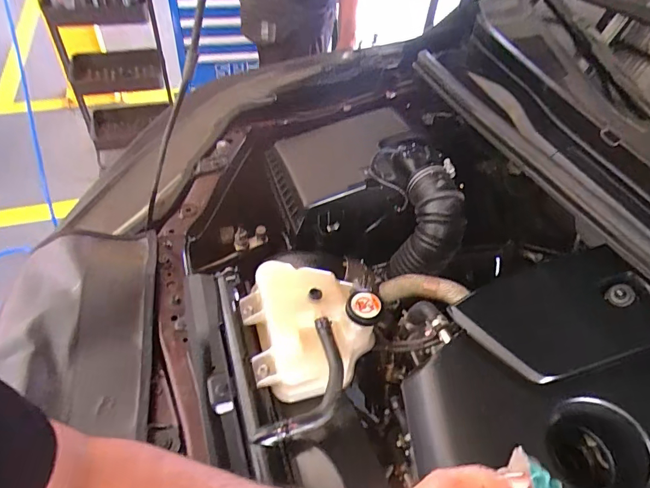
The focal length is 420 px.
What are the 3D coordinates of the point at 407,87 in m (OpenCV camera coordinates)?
(0.190, -0.361, 0.977)

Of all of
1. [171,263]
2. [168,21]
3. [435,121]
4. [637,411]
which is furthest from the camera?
[168,21]

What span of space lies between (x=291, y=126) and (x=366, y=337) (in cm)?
49.4

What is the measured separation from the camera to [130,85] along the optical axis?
209.8cm

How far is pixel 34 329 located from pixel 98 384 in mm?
109

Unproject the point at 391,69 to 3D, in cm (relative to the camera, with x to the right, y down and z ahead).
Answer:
(15.0, -39.3, 95.3)

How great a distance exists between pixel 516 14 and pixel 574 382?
0.72 m

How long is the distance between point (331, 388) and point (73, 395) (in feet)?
1.00

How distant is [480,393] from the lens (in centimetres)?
48.2

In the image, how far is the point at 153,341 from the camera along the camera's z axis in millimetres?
559

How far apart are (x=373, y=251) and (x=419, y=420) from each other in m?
0.35

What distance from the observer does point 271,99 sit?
886 millimetres

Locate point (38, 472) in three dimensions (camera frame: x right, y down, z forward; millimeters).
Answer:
(-198, 158, 293)

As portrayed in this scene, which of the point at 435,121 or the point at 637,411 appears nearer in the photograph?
the point at 637,411

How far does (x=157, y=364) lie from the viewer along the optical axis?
0.54 metres

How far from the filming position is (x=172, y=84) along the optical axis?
7.127ft

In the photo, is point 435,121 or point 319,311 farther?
point 435,121

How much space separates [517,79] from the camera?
0.87 m

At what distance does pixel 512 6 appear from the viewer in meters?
0.85

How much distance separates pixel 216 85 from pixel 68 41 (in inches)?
71.30

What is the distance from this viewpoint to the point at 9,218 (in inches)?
75.28

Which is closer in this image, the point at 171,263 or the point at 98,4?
the point at 171,263

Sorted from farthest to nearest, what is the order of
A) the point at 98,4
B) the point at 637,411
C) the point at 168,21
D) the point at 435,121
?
1. the point at 168,21
2. the point at 98,4
3. the point at 435,121
4. the point at 637,411
